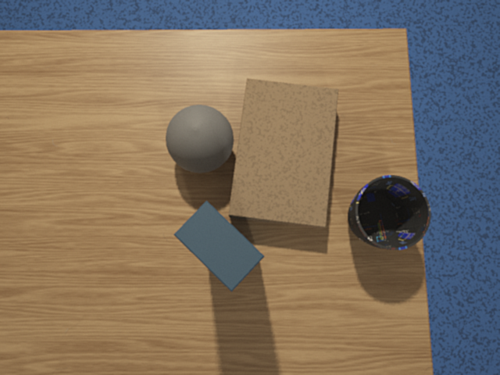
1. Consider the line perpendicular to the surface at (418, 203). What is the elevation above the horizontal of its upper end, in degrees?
~4°.
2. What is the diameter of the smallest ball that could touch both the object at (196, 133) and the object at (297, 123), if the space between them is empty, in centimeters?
~0.4 cm.
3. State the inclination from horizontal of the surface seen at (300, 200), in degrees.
~0°.
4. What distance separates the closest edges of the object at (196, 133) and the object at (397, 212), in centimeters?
~12.6 cm.
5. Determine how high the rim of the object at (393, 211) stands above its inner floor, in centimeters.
~5.4 cm.
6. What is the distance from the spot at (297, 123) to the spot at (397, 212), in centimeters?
~13.8 cm.
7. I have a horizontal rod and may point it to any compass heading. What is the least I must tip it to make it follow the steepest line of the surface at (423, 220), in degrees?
~87°.
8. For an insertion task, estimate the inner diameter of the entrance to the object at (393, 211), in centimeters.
~6.3 cm.
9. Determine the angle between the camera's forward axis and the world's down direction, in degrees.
~9°.
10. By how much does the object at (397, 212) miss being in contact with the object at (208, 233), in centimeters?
~9.1 cm.
